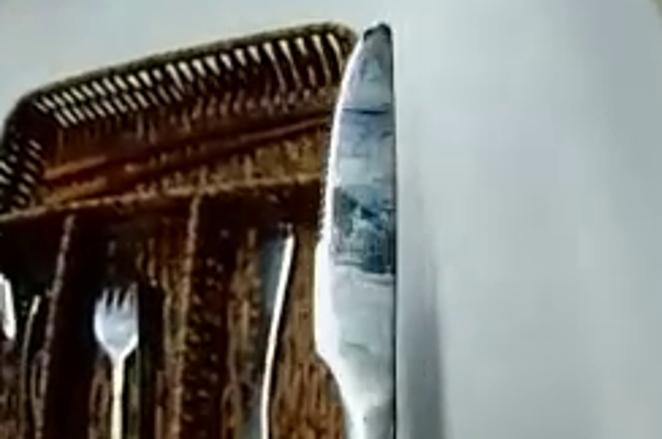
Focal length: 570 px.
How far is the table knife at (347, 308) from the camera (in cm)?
13.2
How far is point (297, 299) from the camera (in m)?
0.291
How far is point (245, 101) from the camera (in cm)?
34.6
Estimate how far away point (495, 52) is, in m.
0.339
